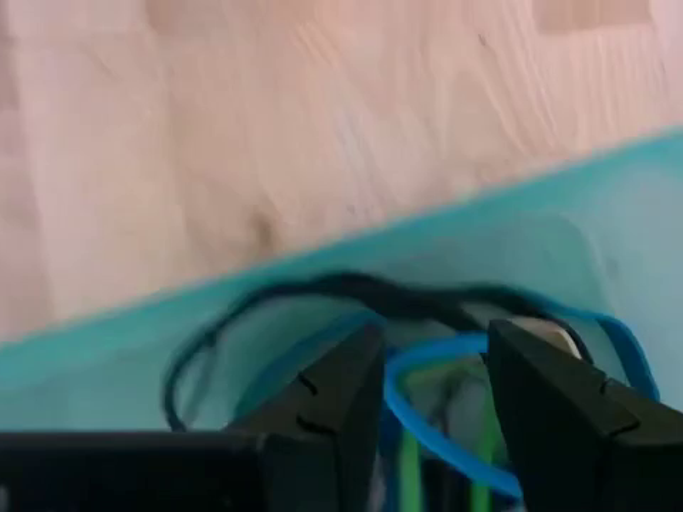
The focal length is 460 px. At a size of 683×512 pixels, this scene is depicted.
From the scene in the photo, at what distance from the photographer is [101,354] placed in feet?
0.536

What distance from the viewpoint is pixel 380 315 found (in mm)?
163

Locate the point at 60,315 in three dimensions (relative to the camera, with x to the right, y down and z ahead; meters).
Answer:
(-0.093, 0.020, 0.164)

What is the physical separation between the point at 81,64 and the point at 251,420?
0.516 ft

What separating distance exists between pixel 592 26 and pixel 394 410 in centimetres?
16.3

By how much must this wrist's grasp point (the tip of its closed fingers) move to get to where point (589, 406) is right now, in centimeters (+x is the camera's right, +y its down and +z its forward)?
(1.2, 0.2, -4.5)

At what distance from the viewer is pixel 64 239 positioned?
0.543 feet

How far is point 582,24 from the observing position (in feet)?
0.564

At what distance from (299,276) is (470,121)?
85 mm

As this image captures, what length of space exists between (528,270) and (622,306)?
4.0 centimetres

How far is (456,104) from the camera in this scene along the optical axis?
0.556ft

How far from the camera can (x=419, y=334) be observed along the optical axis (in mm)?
162

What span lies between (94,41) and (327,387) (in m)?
0.159

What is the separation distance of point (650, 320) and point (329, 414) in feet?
0.517

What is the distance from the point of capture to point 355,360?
8.2 cm

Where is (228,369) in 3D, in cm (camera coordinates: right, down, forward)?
(-3.8, 3.9, 16.3)

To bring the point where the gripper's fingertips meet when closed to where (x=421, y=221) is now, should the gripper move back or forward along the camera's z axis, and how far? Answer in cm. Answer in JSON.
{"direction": "forward", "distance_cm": 6.0}

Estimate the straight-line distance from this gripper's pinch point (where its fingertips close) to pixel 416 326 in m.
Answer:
0.055

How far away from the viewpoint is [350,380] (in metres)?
0.074

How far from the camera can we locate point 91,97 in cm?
16.8

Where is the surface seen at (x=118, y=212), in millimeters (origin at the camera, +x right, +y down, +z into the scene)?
(-75, -15, 166)

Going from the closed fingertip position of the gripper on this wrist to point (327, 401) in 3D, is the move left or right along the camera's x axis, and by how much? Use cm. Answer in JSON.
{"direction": "left", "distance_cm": 2.4}
